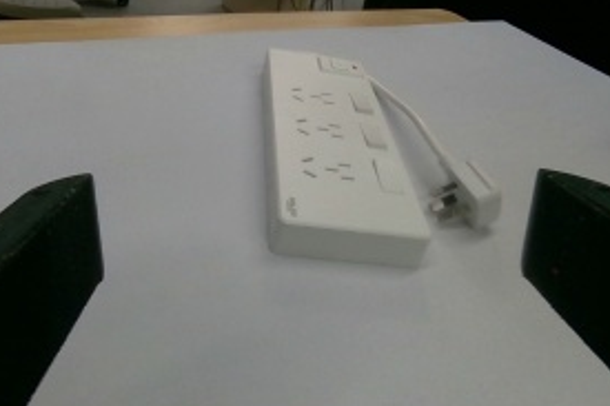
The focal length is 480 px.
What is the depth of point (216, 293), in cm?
23.6
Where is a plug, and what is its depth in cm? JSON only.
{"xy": [466, 200], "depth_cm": 29.9}
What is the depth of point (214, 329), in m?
0.221
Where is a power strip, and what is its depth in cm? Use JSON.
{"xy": [344, 207], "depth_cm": 26.6}
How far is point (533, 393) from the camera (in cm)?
22.1
